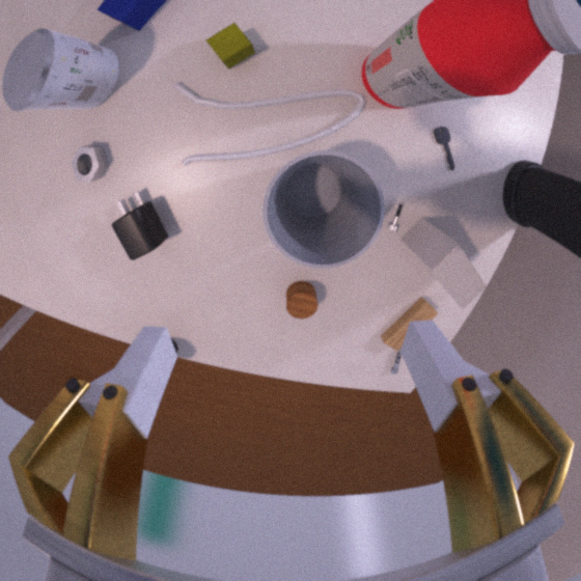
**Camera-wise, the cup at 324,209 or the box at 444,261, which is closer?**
box

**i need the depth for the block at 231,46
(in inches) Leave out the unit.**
6.0

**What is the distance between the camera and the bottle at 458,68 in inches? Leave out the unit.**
3.2

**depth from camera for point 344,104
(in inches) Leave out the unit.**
8.1

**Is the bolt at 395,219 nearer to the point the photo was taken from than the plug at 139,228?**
no

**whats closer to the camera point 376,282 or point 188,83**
point 188,83

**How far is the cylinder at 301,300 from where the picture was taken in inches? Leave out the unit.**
11.5

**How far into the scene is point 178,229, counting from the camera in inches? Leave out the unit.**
10.7

